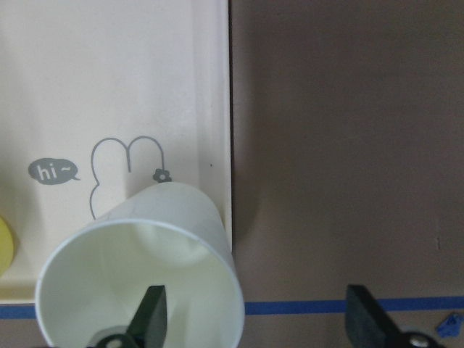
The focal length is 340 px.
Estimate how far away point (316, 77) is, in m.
0.187
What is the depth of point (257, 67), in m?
0.185
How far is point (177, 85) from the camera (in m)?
0.185
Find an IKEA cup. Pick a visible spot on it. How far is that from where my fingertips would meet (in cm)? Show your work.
Where the fingertips would meet: at (259, 296), depth ≈ 16.0 cm
IKEA cup: at (162, 238), depth ≈ 21.0 cm
Ahead = object depth − fingertip depth = 21.0 − 16.0 = 5.0 cm
Right of the fingertips ≈ -5.7 cm
Down from the fingertips ≈ -1.8 cm
Total distance = √(ahead² + right² + down²) = √(5.0² + (-5.7)² + (-1.8)²) = 7.8 cm
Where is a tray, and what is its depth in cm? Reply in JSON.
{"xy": [114, 86], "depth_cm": 18.5}
